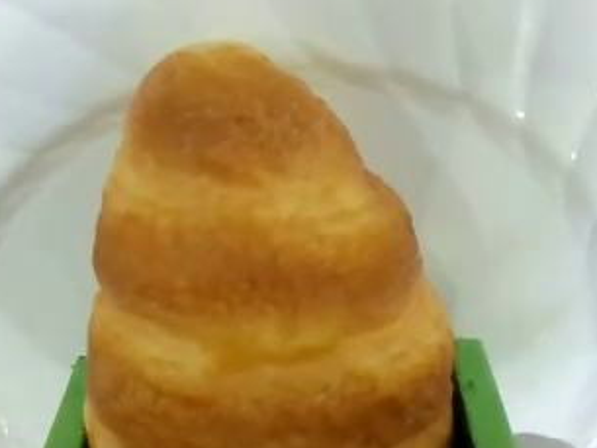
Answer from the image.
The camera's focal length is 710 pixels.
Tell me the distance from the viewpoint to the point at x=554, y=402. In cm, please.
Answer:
The point at x=554, y=402 sits about 14.4 centimetres away.
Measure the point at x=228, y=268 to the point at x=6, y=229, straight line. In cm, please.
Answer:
About 6.1 centimetres, straight-line.
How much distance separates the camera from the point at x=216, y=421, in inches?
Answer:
Approximately 3.8 inches.
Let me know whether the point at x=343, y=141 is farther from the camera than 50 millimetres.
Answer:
Yes
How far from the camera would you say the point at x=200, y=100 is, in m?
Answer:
Looks like 0.096 metres.
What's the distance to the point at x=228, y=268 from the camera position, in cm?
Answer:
9.6 centimetres, roughly.
